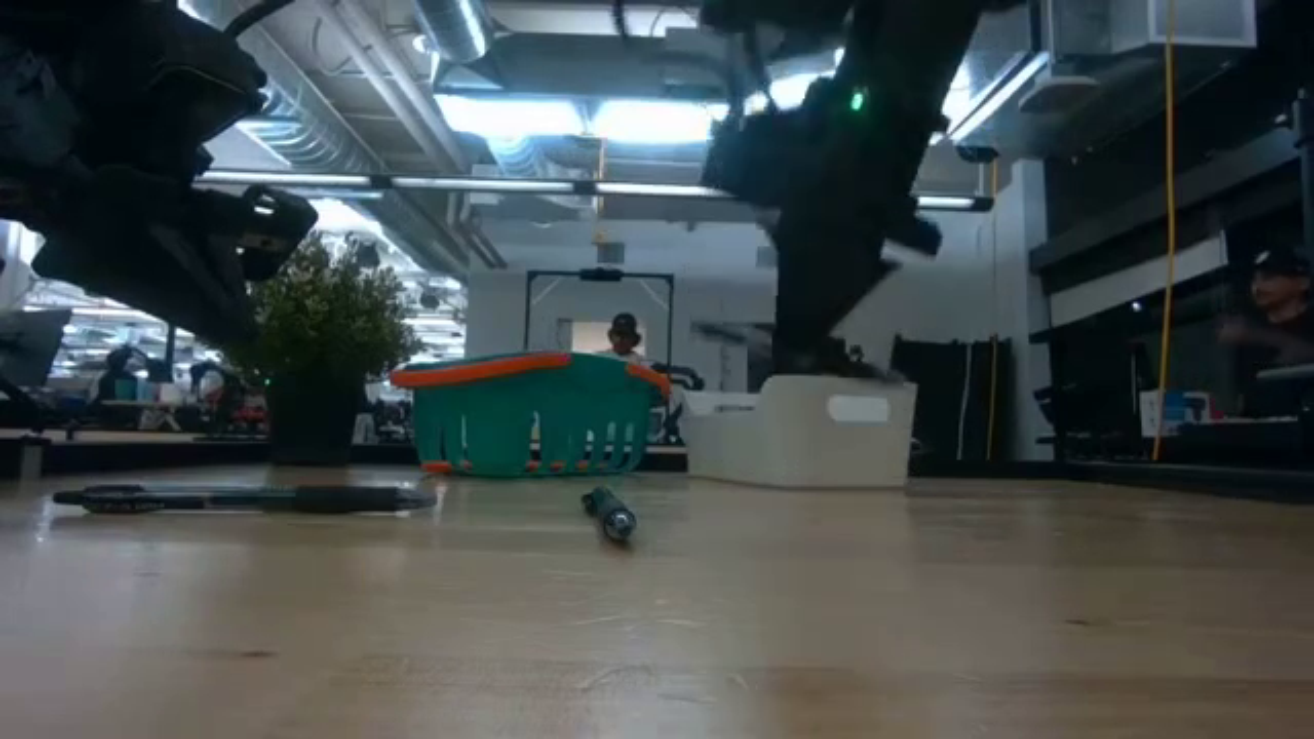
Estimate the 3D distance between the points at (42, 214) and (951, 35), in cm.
39.3
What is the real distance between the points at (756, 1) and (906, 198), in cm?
12.0
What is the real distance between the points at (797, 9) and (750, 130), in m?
0.057
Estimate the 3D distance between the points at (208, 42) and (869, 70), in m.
0.295
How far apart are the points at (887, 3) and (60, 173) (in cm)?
36.4
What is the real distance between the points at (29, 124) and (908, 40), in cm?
35.2
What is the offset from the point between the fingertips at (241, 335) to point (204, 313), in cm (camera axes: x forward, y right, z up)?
-0.7, -1.1, 0.9
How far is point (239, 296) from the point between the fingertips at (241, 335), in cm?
1.9
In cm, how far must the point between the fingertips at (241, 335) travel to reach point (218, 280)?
2.9
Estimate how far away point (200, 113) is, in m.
0.305
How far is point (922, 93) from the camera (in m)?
0.306
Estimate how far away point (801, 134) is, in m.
0.337
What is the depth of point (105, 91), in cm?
27.5
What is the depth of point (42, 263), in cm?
26.9
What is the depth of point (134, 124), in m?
0.292
